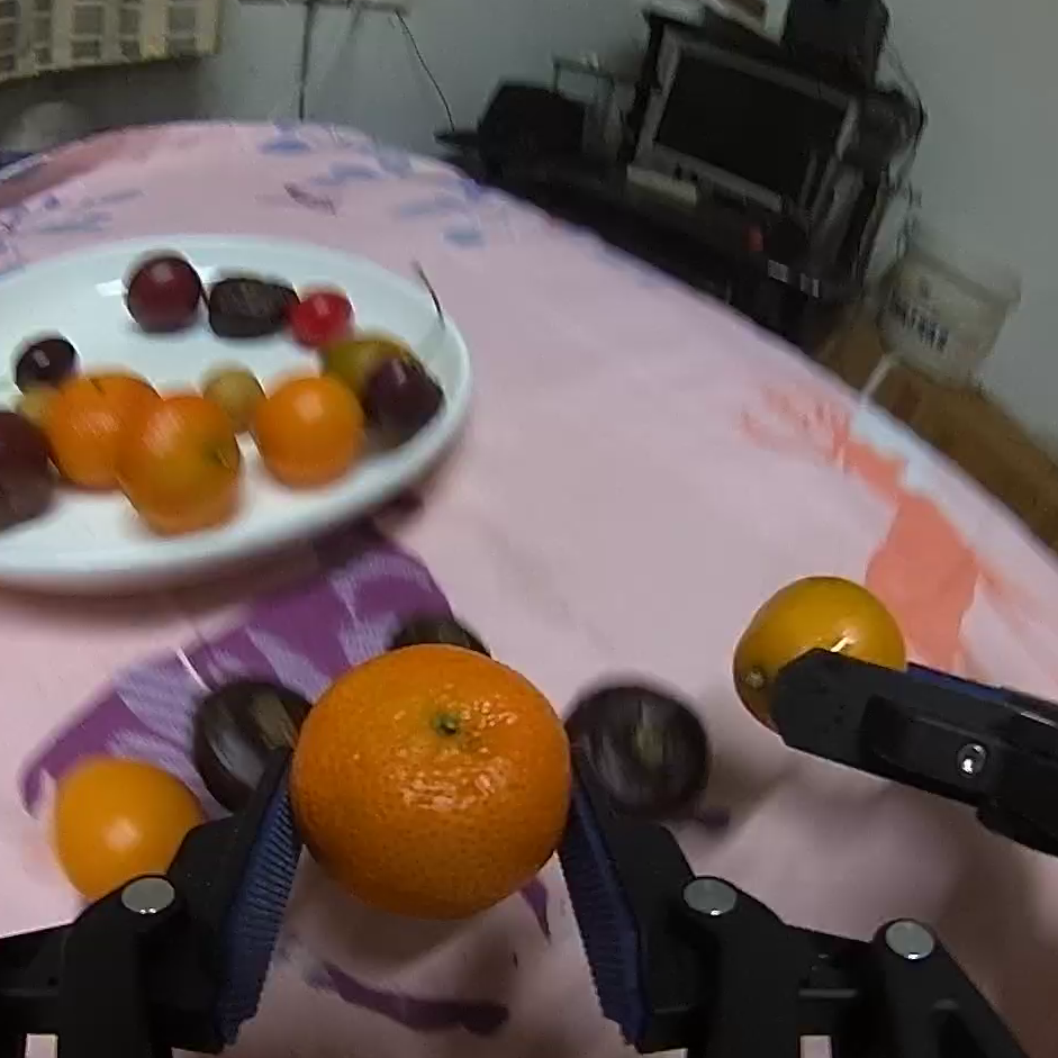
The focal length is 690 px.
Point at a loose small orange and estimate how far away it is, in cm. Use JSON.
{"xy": [123, 828], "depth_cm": 12.7}
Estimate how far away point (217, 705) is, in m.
0.154
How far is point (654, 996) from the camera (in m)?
0.064
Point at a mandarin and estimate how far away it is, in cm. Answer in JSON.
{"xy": [430, 776], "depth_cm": 9.3}
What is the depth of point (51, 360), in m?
0.244
